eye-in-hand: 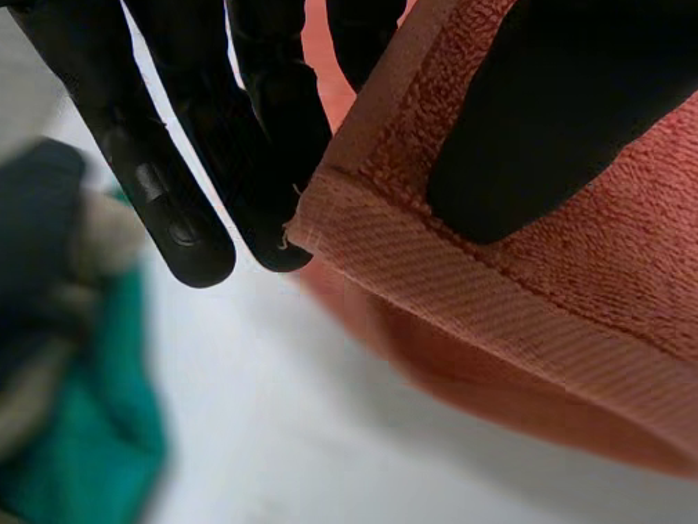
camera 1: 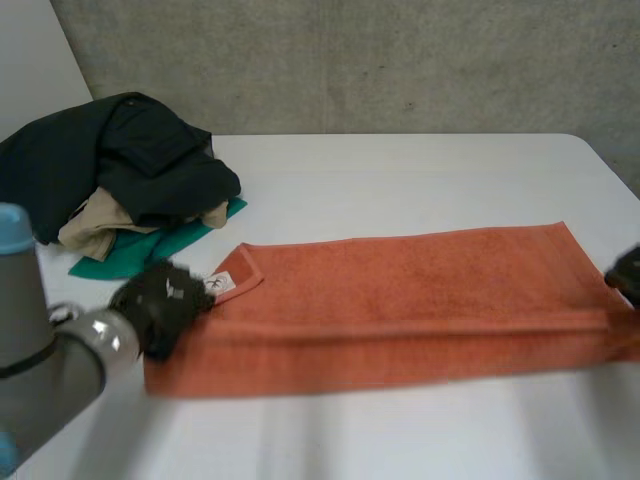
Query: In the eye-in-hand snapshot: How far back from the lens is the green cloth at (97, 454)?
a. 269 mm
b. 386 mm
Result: a
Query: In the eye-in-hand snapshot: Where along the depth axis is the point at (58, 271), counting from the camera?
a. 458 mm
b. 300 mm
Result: b
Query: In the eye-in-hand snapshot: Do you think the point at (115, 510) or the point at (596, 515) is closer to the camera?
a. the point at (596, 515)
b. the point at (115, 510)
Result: a
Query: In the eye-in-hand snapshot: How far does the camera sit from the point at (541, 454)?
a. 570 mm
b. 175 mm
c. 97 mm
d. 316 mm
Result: b
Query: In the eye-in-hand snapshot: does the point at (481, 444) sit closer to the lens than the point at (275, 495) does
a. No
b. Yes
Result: b
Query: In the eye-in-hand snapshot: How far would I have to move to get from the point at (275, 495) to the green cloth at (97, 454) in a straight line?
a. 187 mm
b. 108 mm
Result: b
